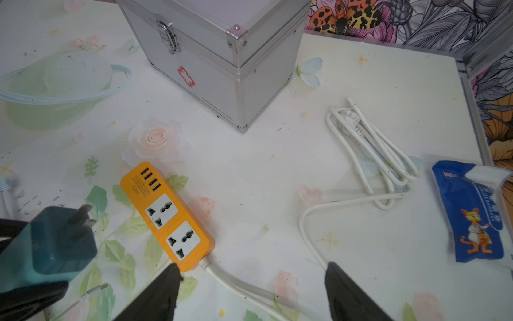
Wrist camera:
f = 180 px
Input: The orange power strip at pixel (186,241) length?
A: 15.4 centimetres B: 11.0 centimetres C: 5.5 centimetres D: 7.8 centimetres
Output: A: 15.4 centimetres
